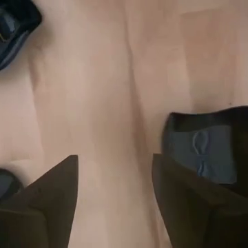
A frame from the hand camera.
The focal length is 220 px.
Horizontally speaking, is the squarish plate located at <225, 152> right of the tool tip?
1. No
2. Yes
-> 2
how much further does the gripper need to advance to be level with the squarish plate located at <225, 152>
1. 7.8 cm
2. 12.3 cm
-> 1
